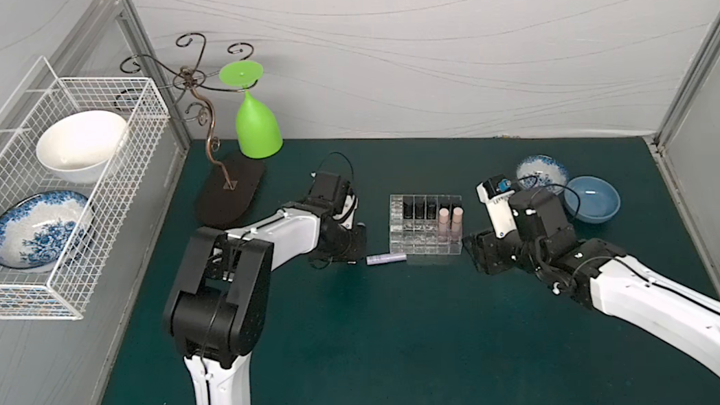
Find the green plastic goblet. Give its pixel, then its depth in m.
(259, 135), 0.938 m
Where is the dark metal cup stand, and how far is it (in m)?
(229, 192), 1.114 m
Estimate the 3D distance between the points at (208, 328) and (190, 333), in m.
0.022
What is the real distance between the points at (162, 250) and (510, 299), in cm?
71.6
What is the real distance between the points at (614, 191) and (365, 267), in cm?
56.2
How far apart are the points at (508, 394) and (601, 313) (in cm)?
32.5
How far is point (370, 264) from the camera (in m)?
1.001
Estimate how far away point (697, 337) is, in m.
0.497
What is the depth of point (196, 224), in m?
1.079
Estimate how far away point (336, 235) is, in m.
0.813
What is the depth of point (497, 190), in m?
0.772
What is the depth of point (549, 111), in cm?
121.3
